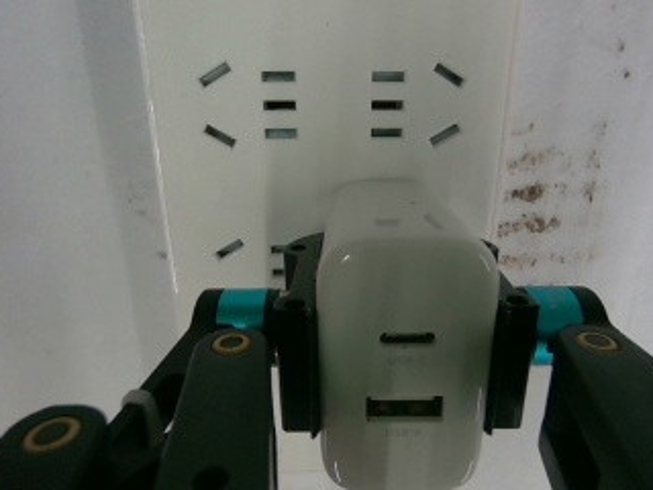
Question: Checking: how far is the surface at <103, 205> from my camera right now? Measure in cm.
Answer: 14.0 centimeters

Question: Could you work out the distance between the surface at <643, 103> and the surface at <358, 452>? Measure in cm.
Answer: 13.4 centimeters

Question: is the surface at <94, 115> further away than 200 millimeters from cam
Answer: no

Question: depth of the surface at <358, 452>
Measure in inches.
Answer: 3.2 inches

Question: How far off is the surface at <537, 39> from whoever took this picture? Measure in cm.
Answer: 12.7 centimeters

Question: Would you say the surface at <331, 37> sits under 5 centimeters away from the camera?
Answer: no

